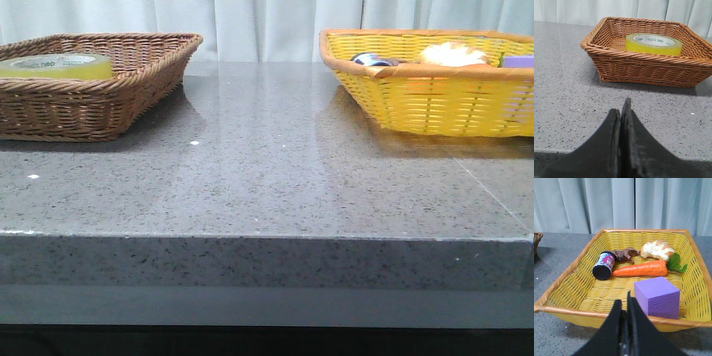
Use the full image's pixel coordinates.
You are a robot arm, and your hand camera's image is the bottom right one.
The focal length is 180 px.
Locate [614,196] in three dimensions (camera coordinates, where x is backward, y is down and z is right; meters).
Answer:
(-0.672, -0.258, -0.031)

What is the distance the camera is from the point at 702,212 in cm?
66.2

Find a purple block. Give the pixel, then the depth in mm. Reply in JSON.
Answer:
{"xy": [657, 299], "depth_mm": 294}

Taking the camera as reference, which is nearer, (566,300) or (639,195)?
(566,300)

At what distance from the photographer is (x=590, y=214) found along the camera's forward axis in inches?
28.64

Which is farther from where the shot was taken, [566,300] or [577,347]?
[566,300]

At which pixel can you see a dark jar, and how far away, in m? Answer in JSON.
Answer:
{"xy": [604, 265], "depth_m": 0.439}

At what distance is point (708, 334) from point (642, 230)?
362 mm

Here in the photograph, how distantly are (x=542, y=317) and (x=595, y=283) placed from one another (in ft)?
0.447

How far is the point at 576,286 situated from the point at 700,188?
0.523 meters

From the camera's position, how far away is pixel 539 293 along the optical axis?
17.49 inches

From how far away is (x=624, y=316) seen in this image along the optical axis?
0.096m

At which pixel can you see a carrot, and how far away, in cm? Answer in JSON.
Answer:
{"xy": [640, 269], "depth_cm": 45.8}

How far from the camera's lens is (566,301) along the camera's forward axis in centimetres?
35.6

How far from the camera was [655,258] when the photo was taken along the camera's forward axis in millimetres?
540

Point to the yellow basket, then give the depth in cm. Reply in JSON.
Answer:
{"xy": [598, 314], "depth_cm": 27.1}

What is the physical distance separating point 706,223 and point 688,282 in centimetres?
37.1

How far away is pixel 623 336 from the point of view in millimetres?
89

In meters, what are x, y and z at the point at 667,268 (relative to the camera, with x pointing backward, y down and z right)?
(-0.485, 0.004, 0.118)

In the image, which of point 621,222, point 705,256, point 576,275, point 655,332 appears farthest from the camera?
point 621,222

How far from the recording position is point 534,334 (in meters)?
0.342
